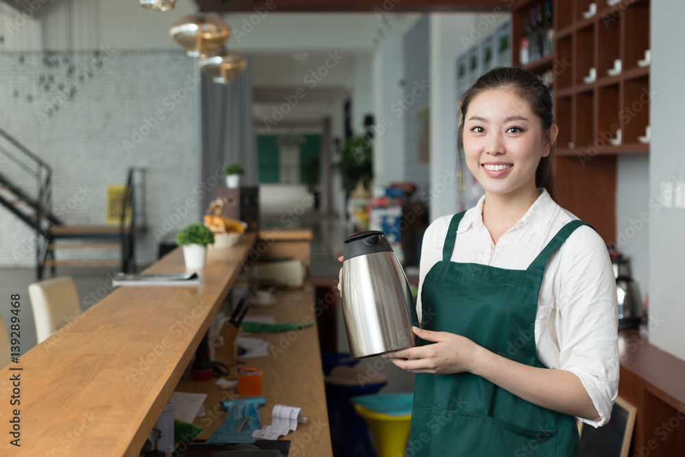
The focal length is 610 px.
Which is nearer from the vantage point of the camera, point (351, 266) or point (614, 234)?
point (351, 266)

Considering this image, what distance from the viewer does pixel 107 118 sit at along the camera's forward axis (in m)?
8.92

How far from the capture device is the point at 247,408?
1989mm

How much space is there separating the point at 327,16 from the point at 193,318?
26.5ft

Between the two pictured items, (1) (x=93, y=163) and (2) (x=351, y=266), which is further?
(1) (x=93, y=163)

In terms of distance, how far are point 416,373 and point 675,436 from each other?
148cm

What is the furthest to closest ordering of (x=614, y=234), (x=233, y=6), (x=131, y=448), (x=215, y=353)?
(x=233, y=6) > (x=614, y=234) > (x=215, y=353) > (x=131, y=448)

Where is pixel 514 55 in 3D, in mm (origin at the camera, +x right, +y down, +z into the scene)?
(1202, -1204, 4227)

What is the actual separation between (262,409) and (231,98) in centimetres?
735

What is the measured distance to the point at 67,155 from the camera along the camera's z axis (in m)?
8.94

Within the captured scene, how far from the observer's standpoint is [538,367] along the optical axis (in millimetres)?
1174

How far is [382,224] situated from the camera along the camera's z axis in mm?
6828

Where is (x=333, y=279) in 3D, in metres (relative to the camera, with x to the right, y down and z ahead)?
(-0.07, 0.40, 4.75)

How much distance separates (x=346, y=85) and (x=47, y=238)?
8.08m

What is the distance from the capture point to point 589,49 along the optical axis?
3.35 metres

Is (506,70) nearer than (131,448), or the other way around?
(131,448)

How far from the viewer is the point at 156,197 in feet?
29.8

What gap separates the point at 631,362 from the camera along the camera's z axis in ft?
7.86

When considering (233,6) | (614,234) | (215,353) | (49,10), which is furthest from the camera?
(49,10)

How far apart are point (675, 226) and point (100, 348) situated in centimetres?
217

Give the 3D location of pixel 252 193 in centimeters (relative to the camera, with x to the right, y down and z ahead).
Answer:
(-68, -27, 460)

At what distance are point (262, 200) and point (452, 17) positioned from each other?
62.8ft

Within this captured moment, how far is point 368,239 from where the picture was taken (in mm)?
1295
